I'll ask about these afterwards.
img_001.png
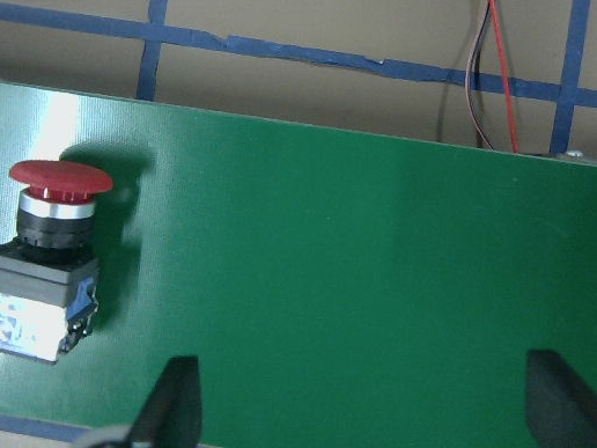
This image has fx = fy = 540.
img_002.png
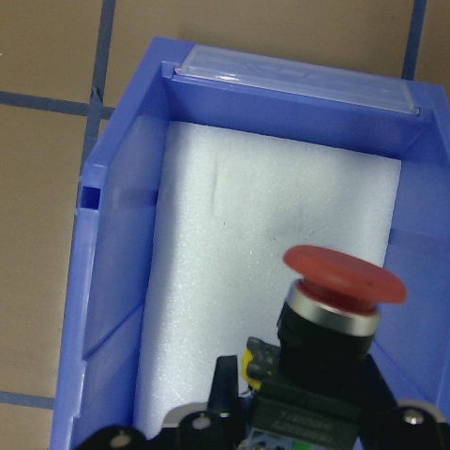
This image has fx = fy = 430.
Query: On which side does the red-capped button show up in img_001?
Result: Left
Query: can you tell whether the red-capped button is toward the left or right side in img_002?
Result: Right
